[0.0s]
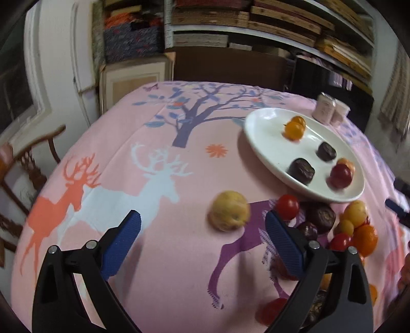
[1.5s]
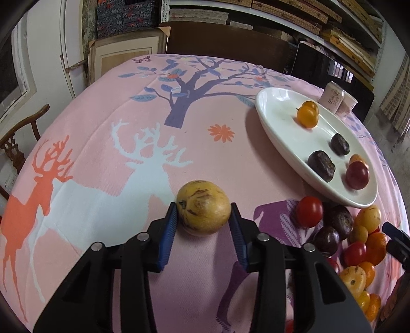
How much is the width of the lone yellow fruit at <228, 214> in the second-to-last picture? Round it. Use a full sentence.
To fit around the lone yellow fruit at <228, 214> in the second-to-last picture, the fingers should spread 4 cm.

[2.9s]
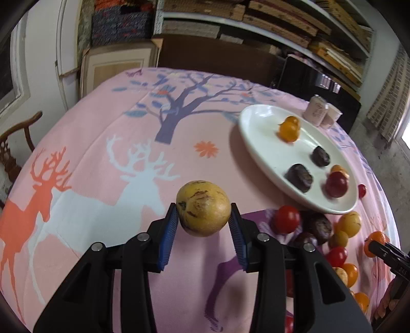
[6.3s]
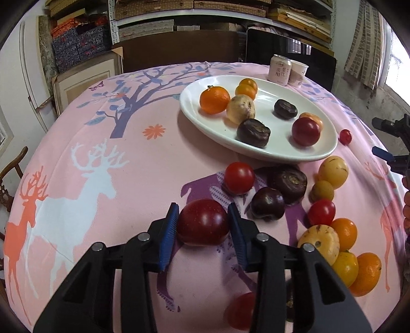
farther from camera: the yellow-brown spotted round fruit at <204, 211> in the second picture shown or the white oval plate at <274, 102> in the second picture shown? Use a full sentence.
For the yellow-brown spotted round fruit at <204, 211> in the second picture shown versus the white oval plate at <274, 102> in the second picture shown, the deeper object is the white oval plate.

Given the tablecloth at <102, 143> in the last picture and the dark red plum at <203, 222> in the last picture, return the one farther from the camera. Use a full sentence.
Depth comparison of the tablecloth at <102, 143> in the last picture and the dark red plum at <203, 222> in the last picture: the farther is the tablecloth.

